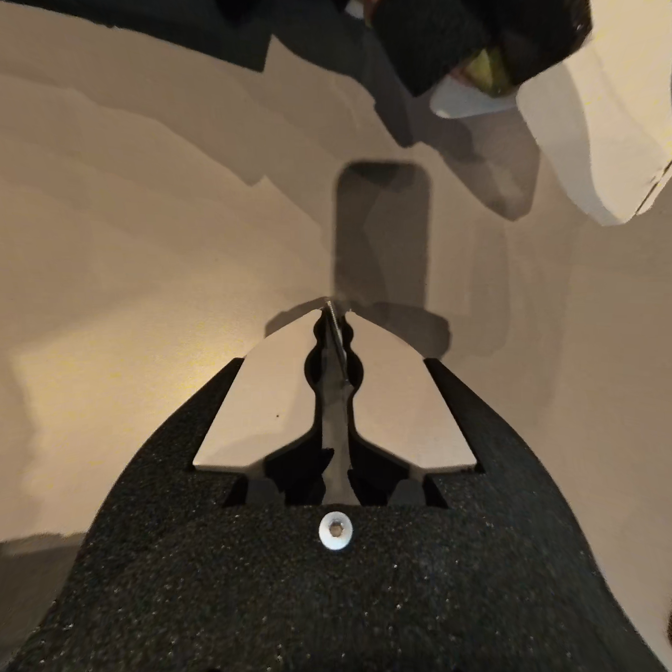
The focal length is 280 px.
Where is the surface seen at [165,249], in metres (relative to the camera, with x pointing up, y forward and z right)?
(0.041, 0.134, -0.081)

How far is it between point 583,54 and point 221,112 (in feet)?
0.448

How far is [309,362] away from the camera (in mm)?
95

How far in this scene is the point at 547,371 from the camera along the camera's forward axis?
167mm

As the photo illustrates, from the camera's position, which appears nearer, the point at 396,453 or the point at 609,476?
the point at 396,453

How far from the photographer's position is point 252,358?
9.4 centimetres

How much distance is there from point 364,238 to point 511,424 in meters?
0.138

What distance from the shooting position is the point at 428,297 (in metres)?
0.153

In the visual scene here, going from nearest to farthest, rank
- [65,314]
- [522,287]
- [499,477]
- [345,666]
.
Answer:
[345,666]
[499,477]
[65,314]
[522,287]

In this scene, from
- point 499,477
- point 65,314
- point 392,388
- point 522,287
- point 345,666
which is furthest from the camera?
point 522,287

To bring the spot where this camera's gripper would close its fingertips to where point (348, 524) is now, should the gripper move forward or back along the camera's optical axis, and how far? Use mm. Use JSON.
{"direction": "back", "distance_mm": 93}

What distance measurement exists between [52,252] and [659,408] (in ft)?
1.143

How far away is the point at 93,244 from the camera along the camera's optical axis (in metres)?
0.130

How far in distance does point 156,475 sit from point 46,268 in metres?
0.130

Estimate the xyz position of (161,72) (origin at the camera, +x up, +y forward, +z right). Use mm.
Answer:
(118, 127, -78)

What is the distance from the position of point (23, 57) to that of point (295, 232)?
0.132m

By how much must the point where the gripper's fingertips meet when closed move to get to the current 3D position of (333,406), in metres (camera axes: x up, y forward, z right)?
(-0.048, 0.009, -0.002)

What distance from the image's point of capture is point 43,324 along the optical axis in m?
0.130

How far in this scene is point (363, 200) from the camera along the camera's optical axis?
0.144 m

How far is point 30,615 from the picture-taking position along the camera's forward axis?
14.0 cm

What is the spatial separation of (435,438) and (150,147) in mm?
167

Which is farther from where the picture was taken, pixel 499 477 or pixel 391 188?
pixel 391 188

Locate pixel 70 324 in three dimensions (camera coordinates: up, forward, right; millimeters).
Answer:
(5, 131, -123)

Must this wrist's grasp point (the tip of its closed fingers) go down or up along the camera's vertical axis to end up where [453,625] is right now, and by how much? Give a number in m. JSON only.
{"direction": "down", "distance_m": 0.050}

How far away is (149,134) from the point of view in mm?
128

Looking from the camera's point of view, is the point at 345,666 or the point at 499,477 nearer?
the point at 345,666

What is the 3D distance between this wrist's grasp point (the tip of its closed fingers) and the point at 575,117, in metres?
0.104
